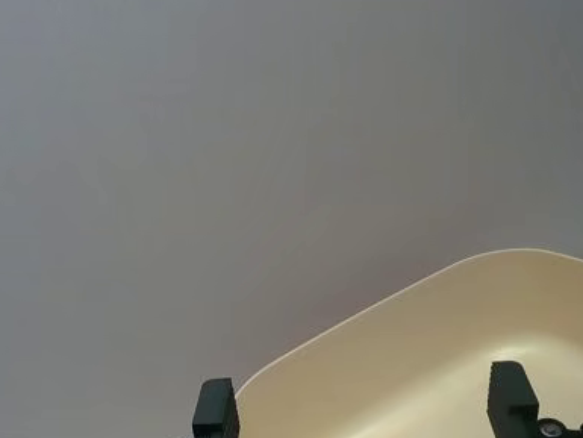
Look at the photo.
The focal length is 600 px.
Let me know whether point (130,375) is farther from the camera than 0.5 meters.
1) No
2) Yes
1)
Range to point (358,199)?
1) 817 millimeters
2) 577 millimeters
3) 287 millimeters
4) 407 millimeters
4)
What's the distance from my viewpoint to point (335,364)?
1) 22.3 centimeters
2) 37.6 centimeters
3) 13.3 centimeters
2)
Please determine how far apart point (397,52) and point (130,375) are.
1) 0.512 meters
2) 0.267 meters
2)
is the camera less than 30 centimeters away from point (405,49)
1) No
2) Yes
1)
